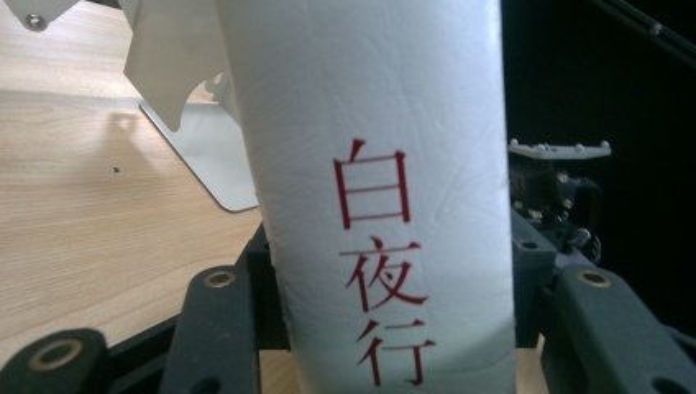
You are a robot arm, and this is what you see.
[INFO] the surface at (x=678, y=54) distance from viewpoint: 76.4 cm
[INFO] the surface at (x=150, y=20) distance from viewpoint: 24.7 cm
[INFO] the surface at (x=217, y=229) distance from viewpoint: 24.8 cm
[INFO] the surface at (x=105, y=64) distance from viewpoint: 30.7 cm
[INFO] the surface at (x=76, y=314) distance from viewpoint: 16.2 cm
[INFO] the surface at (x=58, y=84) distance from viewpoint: 25.9 cm
